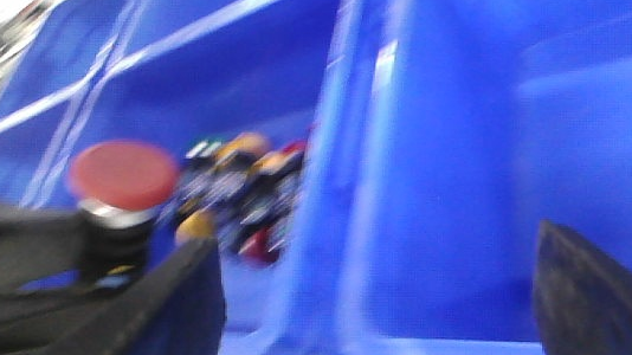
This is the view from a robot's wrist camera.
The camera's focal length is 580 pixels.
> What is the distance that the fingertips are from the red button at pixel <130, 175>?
0.137 meters
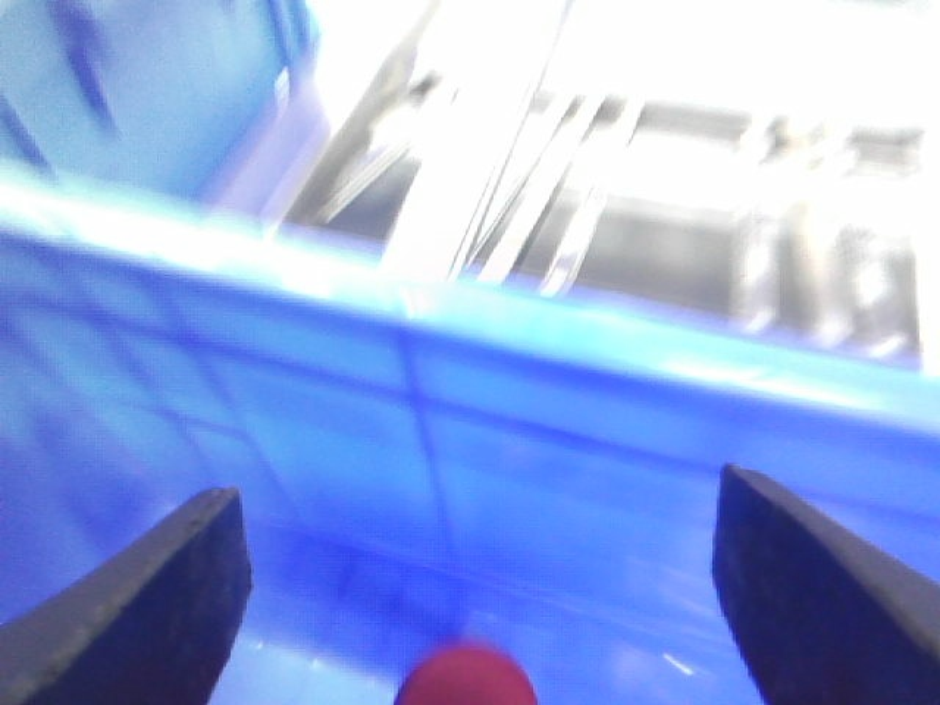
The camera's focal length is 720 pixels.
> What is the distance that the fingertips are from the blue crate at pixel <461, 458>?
0.095 meters
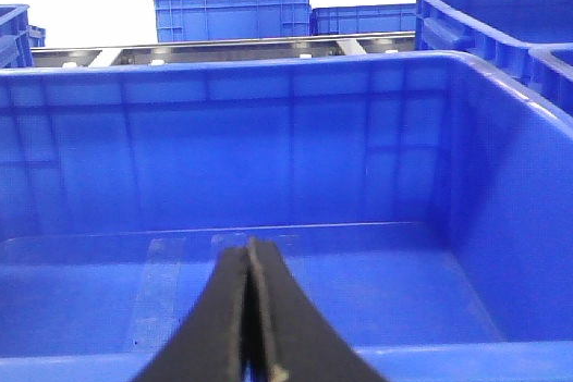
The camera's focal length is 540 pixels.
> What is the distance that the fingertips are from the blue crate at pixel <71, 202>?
0.402 meters
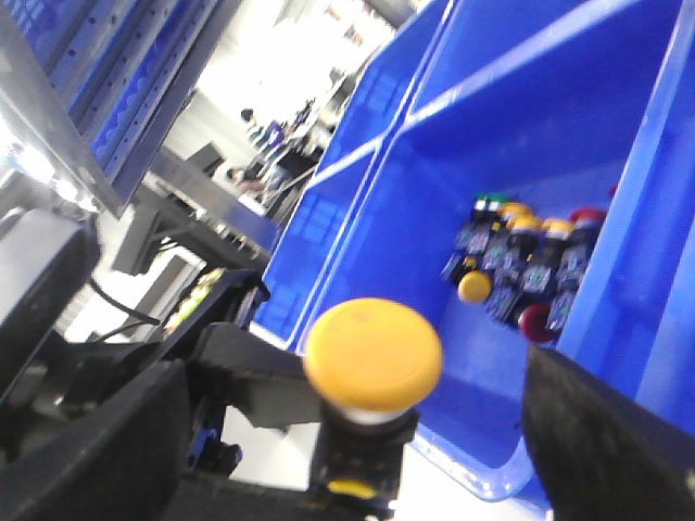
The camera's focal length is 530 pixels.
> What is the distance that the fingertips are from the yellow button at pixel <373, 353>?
0.028 meters
